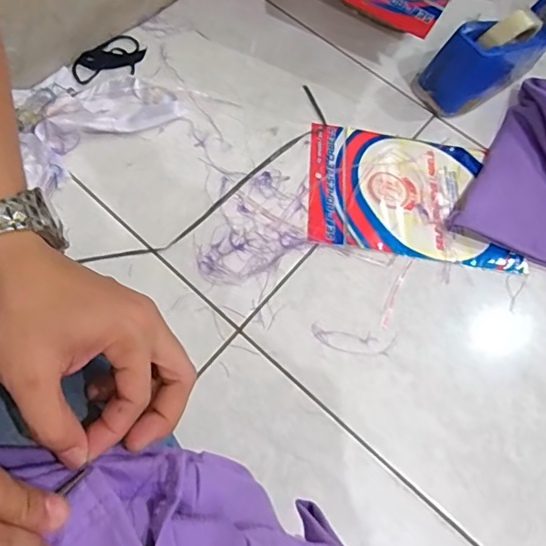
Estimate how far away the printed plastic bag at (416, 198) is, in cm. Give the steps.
Edge pixels: (307, 226), (526, 262)
Physical size: about 26.4 cm
Size in pixels = sqrt((526 - 307)^2 + (262 - 226)^2) = 222 px
Focal length: about 520 px
Depth = focal length * physical size / size in pixels = 520 * 26.4 / 222 = 61.8 cm
